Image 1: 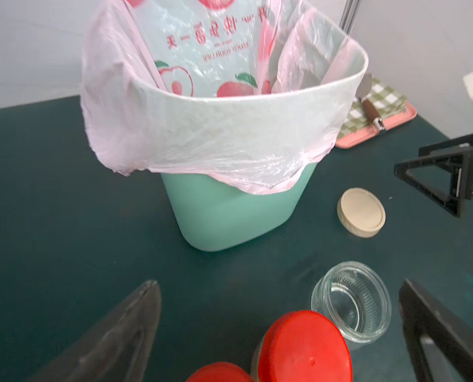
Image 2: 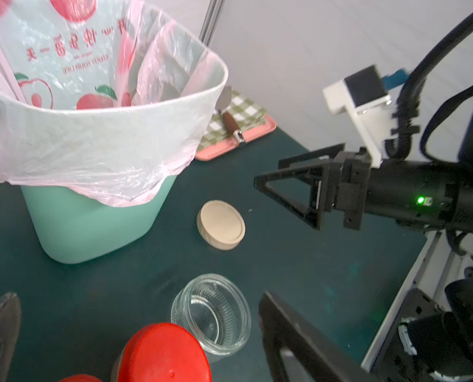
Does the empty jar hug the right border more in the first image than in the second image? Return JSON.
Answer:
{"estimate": "yes"}
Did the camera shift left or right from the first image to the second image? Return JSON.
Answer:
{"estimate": "right"}
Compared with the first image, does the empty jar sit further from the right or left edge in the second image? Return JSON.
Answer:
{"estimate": "right"}
